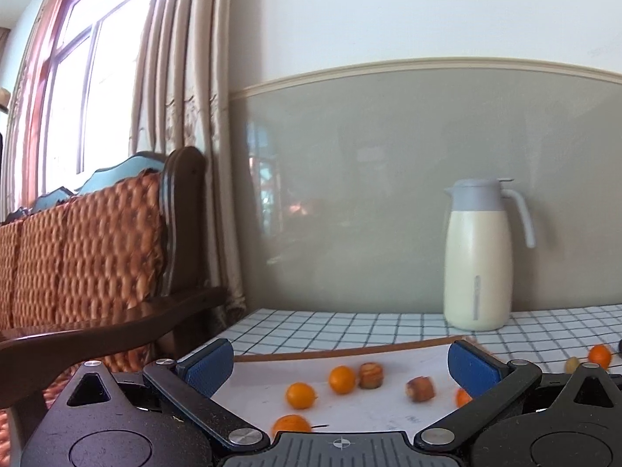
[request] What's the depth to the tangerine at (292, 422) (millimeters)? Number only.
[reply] 283
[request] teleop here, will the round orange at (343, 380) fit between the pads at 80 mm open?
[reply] yes
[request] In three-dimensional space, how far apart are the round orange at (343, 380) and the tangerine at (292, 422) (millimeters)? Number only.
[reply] 113
